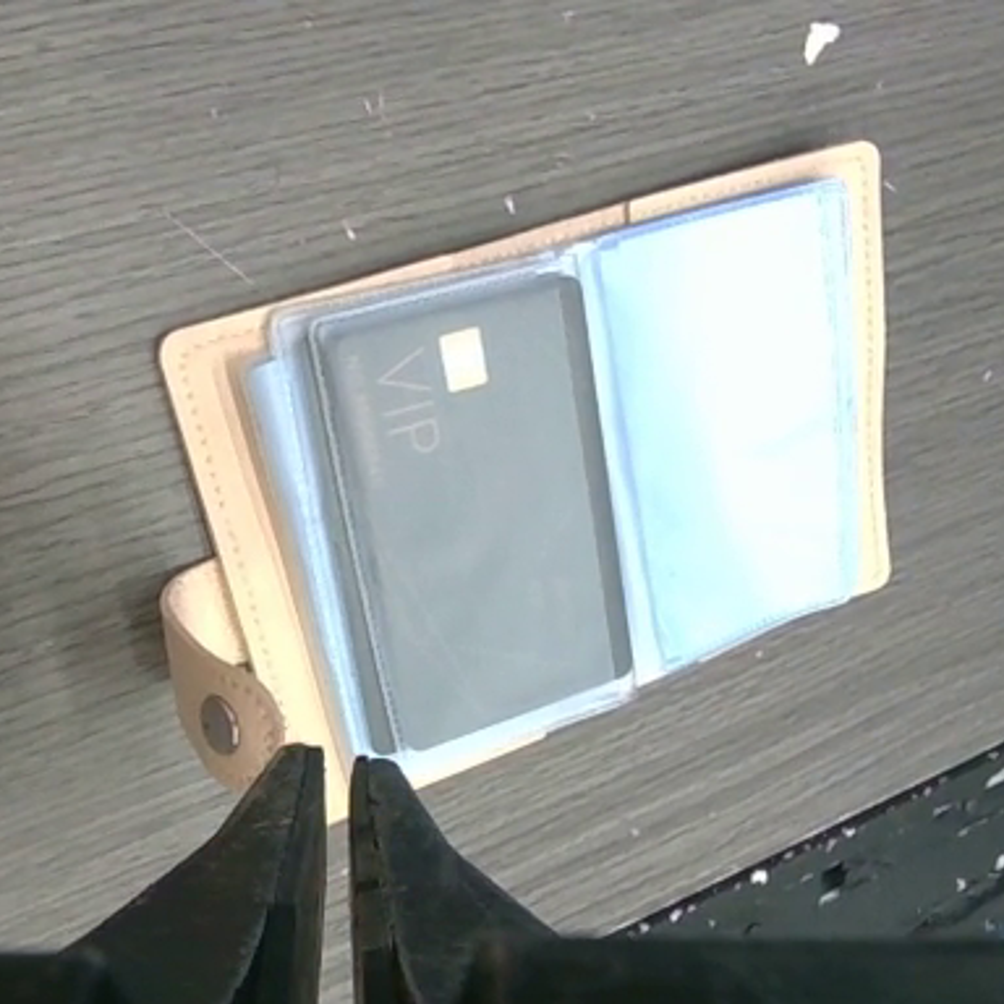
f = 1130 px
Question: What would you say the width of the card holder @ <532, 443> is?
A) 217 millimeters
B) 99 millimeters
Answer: B) 99 millimeters

